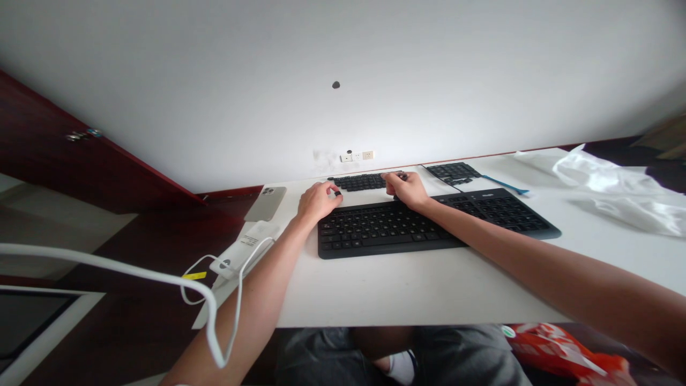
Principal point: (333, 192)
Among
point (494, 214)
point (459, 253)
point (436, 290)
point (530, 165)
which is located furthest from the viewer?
point (530, 165)

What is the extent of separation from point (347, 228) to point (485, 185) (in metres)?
0.353

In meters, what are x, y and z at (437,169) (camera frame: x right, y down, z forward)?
(0.295, -0.086, 0.473)

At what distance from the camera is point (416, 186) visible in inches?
12.65

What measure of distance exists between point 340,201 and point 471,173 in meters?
0.362

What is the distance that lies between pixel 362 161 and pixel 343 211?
42.13 inches

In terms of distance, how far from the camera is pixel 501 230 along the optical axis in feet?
0.813

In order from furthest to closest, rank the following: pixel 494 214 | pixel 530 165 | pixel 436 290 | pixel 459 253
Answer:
pixel 530 165, pixel 494 214, pixel 459 253, pixel 436 290

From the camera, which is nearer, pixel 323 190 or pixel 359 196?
pixel 323 190

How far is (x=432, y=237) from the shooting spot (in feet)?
1.005

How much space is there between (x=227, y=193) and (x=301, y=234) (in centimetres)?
194.3

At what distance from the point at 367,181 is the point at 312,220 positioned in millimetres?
239

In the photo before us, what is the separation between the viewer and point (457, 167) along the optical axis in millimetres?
467

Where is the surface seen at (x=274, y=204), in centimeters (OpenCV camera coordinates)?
(-17.3, 4.8, 48.1)

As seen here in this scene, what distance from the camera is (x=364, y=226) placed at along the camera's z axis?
1.174 feet

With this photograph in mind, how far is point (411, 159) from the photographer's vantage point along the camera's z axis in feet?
4.436

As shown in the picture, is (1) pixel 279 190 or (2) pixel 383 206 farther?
(1) pixel 279 190

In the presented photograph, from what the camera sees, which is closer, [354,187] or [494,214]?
[494,214]

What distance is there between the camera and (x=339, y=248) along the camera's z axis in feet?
1.069

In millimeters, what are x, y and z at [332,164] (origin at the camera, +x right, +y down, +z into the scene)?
(-11, -317, 1420)

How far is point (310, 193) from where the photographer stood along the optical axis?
14.69 inches

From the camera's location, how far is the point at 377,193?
17.31 inches

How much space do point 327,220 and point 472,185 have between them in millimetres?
367
